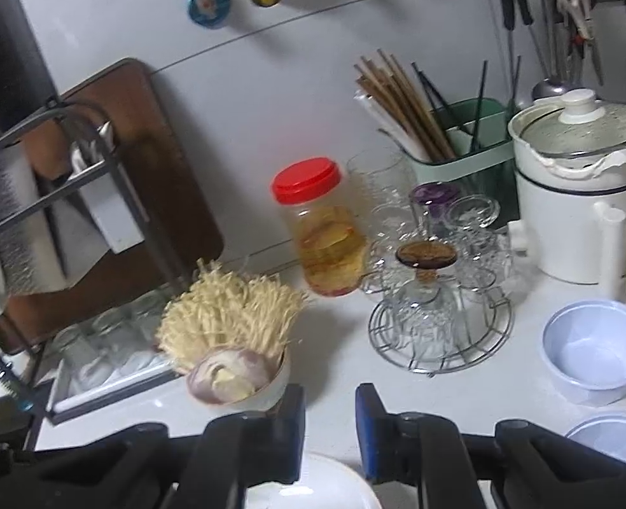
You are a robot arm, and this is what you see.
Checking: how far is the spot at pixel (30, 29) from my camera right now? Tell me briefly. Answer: Looks like 49.8 centimeters.
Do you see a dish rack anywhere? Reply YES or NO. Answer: YES
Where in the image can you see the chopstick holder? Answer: (453, 143)
